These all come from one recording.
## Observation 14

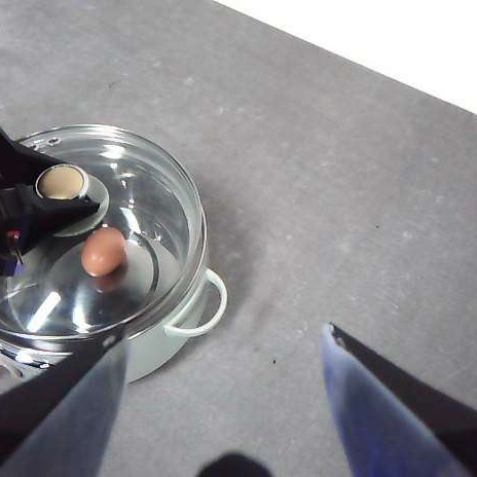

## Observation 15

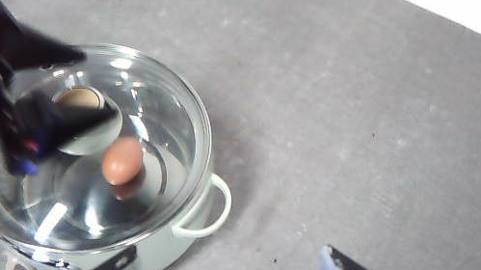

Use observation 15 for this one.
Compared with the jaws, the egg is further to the left in the image.
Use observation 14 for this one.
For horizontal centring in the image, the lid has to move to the right.
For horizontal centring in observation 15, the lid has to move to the right.
